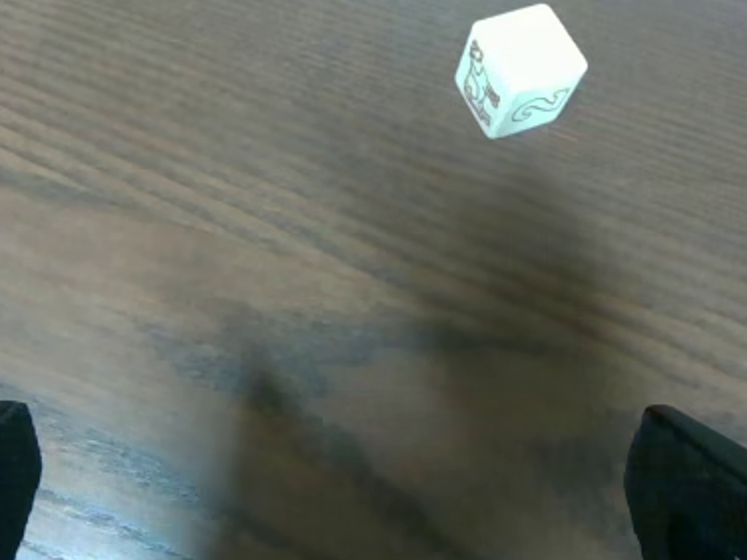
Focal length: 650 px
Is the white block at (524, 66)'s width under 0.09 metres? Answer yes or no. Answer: yes
